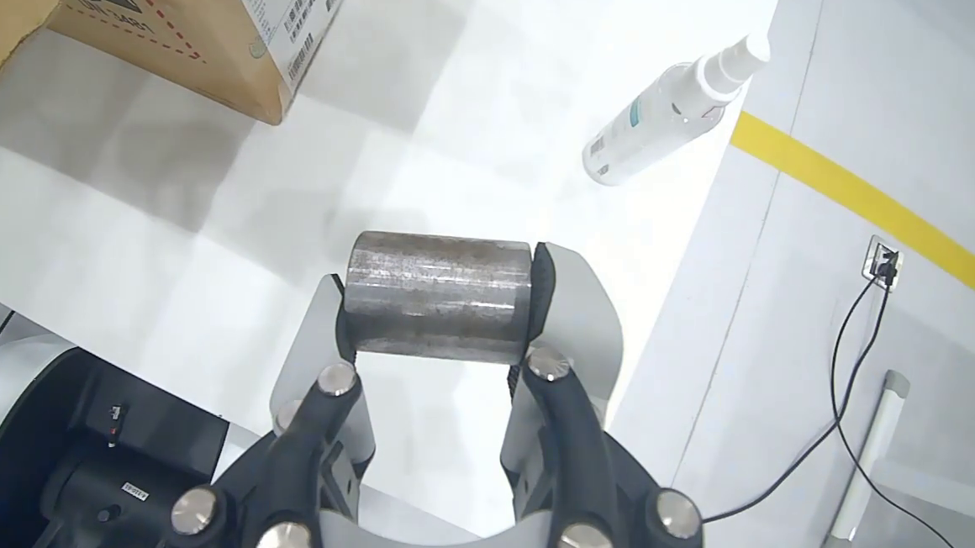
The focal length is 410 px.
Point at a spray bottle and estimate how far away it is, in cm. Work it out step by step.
Location: (667, 114)
Opposite edges: (660, 77), (697, 138)
Size in the image = sqrt((697 - 660)**2 + (138 - 77)**2) = 71 px
Real size ~ 3.8 cm
Depth = focal length * real size / size in the image = 410 * 3.8 / 71 = 21.9 cm
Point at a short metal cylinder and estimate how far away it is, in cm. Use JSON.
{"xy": [440, 305], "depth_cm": 10.6}
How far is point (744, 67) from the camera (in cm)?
17.0
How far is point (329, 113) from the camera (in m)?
0.287
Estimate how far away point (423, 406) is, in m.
0.281
